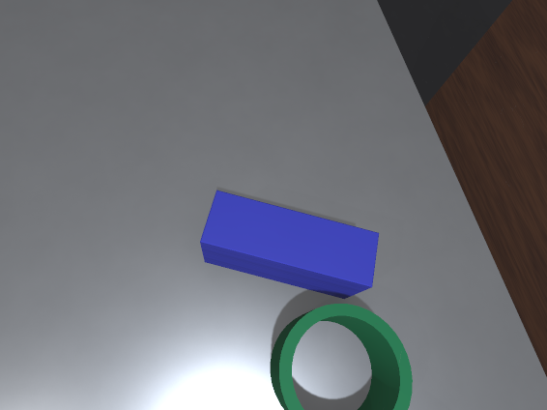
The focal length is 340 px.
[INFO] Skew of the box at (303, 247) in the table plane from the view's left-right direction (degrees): 13°
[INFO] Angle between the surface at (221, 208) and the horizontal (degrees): 0°
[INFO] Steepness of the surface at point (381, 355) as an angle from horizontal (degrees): 90°
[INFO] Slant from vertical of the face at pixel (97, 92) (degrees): 90°
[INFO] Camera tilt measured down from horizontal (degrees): 65°
